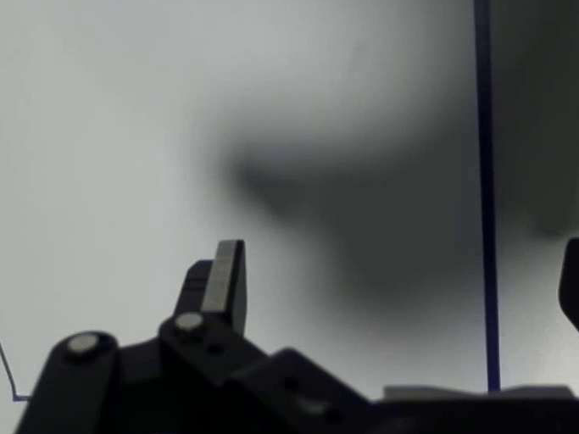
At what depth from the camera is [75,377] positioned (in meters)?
0.101

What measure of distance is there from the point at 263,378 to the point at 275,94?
0.134m

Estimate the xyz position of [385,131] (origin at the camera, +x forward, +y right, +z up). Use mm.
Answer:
(196, 32, 29)

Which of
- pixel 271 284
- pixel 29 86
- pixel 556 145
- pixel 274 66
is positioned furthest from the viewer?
pixel 29 86

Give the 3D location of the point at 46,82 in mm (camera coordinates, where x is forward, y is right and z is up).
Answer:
(246, -104, 58)

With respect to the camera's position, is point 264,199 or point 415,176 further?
point 264,199

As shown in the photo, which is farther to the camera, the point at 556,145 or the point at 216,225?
the point at 216,225

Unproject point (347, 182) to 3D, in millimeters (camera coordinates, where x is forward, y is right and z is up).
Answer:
(205, 20, 12)

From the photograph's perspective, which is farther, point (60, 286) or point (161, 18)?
point (60, 286)

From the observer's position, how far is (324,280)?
218 mm

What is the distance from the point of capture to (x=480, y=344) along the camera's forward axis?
0.201 metres

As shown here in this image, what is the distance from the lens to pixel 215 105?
21.8cm

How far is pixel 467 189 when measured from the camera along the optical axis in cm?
18.9

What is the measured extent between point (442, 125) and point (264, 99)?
0.064 metres

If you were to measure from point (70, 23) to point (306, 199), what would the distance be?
12.2 cm

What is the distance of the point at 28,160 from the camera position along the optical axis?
10.25 inches

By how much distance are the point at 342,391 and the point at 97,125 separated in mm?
186

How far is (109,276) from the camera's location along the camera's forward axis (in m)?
0.256

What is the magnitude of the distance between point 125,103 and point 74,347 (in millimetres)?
145

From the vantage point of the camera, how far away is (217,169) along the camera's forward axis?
0.735 feet

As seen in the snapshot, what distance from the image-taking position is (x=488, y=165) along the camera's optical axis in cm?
18.7

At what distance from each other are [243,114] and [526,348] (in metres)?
0.128

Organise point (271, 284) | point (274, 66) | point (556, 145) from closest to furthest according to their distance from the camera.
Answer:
1. point (556, 145)
2. point (274, 66)
3. point (271, 284)
